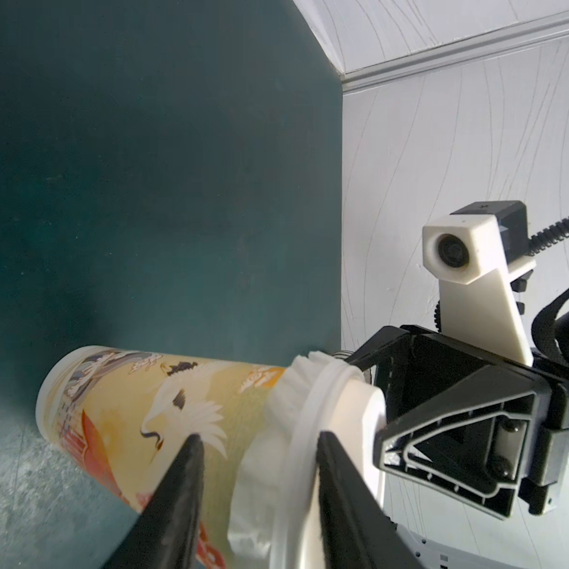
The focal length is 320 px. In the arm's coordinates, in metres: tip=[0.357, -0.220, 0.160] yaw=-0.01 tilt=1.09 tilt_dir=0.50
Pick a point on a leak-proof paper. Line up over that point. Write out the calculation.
Leak-proof paper: pixel (255, 472)
Where the gripper would land: (260, 458)
Gap right in the picture ≈ 0.000 m
Gap up in the picture ≈ -0.005 m
Picture right, in the arm's axes = (cos(yaw), sin(yaw)) = (cos(-0.01), sin(-0.01)) = (1.000, -0.010)
Picture up, in the arm's axes = (-sin(yaw), cos(yaw)) = (0.010, 1.000)
Move = gap right × picture right + gap up × picture up = 0.000 × (1.000, -0.010) + (-0.005) × (0.010, 1.000) = (0.000, -0.005) m
Goal = tip + move = (0.357, -0.220) + (0.000, -0.005) = (0.357, -0.225) m
Length of the move = √(0.000² + (-0.005)²) = 0.005 m
Lined up already (within 0.02 m)? 0.005 < 0.02, so yes
